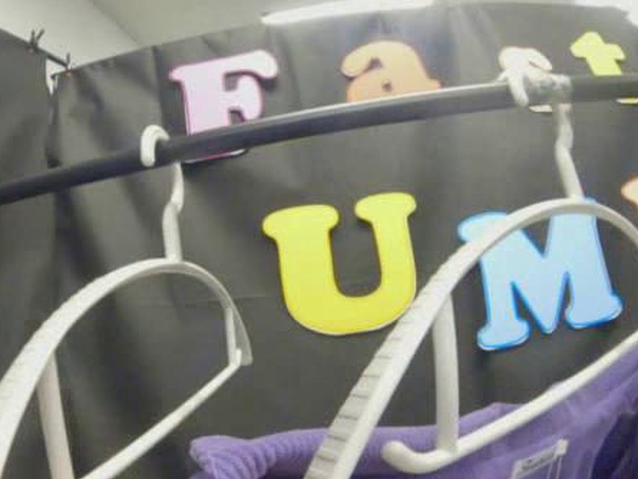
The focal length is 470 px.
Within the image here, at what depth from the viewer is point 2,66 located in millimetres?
952

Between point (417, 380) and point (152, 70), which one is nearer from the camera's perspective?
point (417, 380)

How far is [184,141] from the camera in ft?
0.873

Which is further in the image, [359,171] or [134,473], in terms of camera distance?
[359,171]

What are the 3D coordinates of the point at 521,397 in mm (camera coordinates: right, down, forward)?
(429, 335, 803)

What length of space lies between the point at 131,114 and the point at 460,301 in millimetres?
948

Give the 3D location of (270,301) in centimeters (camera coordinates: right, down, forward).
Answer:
(-9.7, 14.5, 93.6)

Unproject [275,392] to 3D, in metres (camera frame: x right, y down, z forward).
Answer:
(-0.068, 0.333, 0.843)

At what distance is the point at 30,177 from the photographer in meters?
0.282

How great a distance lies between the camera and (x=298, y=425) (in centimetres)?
81.6

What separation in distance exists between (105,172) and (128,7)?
289.1cm

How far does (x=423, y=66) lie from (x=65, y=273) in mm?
1072

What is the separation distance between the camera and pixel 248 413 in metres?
0.827

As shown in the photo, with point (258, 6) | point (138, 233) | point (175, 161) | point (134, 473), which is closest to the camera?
point (175, 161)

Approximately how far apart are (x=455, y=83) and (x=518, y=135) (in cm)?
21.2

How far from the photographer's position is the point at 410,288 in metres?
0.936

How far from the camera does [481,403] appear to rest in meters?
0.812

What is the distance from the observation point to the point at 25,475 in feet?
2.196

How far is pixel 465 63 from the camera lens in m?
1.089

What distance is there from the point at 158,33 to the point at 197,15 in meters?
0.346

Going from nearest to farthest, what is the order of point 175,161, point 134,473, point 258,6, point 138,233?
point 175,161 → point 134,473 → point 138,233 → point 258,6

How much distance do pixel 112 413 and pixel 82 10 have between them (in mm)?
2283
